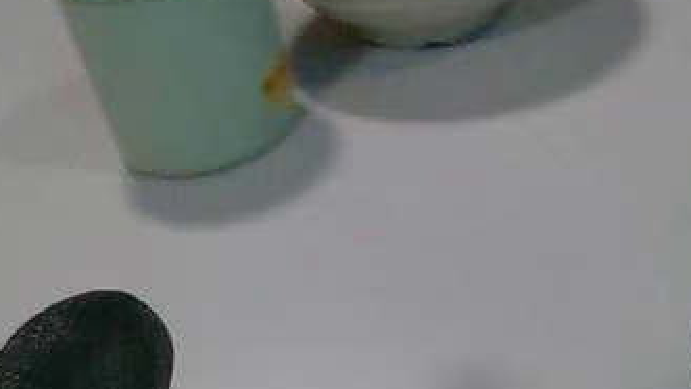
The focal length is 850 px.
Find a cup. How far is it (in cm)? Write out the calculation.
Pixel: (174, 38)
Edge pixels: (91, 77), (274, 10)
Apparent span = √((274 - 91)² + (77 - 10)²) = 195 px
Actual span ≈ 7.0 cm
Distance = focal length · actual span / apparent span = 850 · 7.0 / 195 = 30.5 cm
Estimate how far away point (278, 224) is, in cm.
30.1
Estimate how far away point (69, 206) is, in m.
0.332
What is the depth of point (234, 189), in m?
0.322
